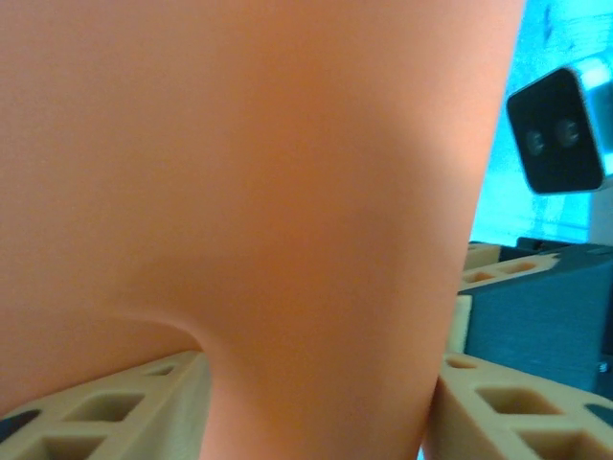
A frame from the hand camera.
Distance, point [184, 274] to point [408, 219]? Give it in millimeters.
47
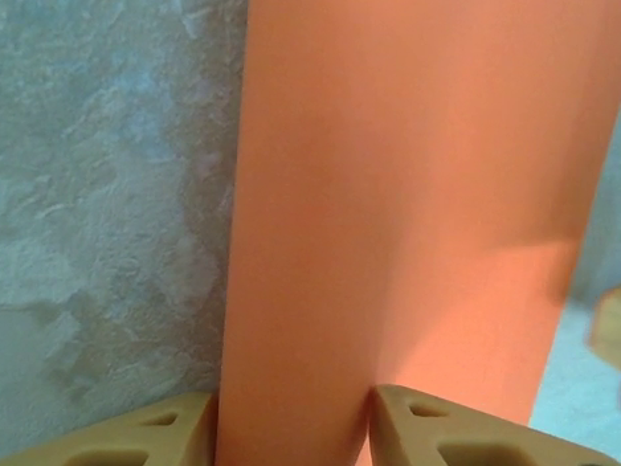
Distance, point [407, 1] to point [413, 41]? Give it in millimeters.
6
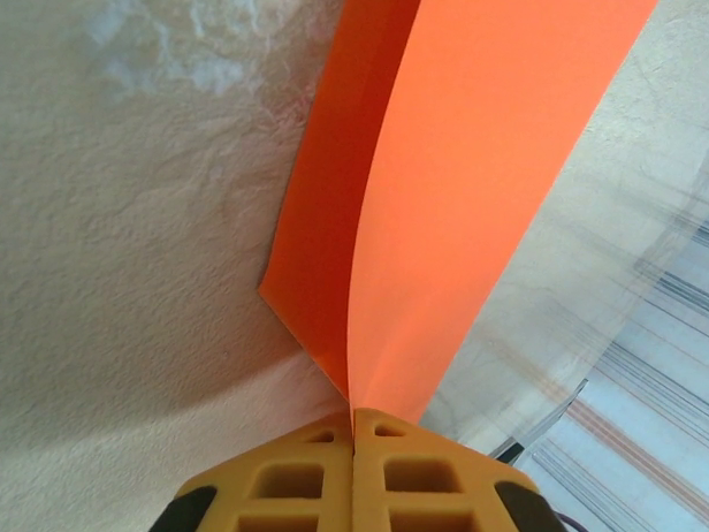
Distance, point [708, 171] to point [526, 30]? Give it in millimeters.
333
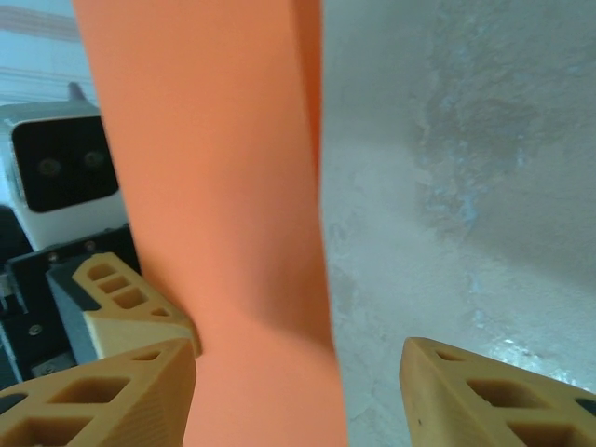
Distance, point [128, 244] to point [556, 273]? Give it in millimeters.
217
